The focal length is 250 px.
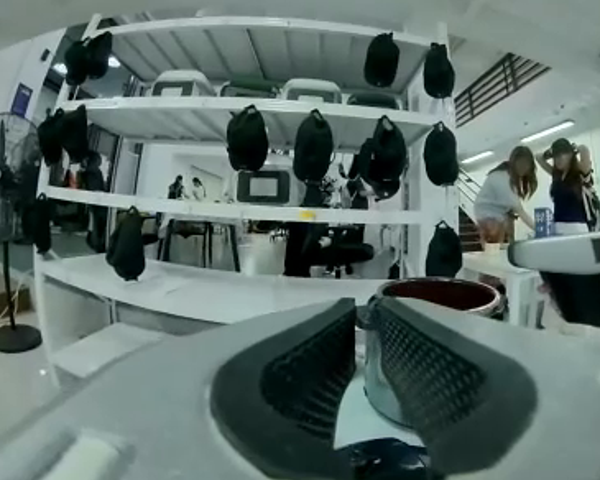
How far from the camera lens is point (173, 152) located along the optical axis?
5435 millimetres

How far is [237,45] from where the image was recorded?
1078mm

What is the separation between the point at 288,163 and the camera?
109.4 centimetres

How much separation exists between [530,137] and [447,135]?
4399mm

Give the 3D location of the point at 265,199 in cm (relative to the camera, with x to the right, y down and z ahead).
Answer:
(-15.5, -17.4, 112.0)

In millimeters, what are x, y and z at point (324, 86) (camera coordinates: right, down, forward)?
(87, -737, 1057)

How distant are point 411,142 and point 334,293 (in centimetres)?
89.9

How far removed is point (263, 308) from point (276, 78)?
1317mm

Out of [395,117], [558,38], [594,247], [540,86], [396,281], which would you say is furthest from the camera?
[540,86]

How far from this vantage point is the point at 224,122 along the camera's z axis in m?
1.115

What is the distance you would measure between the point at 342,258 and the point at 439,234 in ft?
3.933

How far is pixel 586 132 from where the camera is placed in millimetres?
2000

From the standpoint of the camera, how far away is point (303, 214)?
0.926 m

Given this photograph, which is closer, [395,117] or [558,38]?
[395,117]

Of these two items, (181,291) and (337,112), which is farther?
(181,291)

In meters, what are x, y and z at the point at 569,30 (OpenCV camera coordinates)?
(2.498, -1.927, 0.883)

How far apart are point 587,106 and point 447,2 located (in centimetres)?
342.1

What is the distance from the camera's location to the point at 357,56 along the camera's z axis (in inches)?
41.27

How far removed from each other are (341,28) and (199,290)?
135.5 cm

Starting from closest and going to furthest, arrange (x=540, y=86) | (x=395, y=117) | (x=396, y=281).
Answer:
(x=396, y=281) → (x=395, y=117) → (x=540, y=86)

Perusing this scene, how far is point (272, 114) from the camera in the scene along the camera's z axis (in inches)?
37.07

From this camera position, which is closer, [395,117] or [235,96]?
[395,117]

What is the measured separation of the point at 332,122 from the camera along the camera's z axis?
3.236 ft
